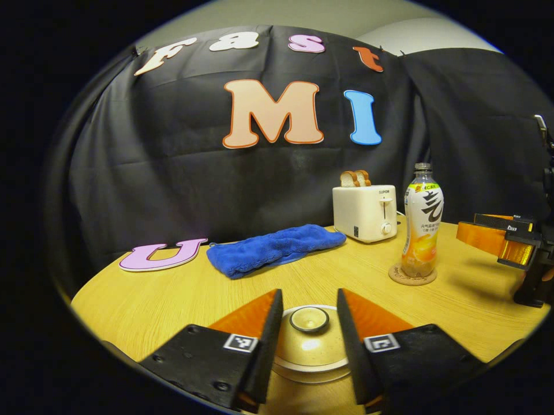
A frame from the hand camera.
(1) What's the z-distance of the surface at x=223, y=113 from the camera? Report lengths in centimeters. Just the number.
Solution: 57.9
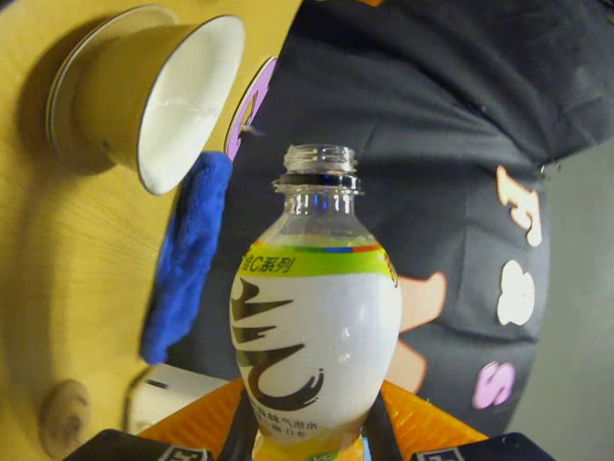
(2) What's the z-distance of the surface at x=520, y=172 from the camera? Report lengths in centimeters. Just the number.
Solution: 104.9
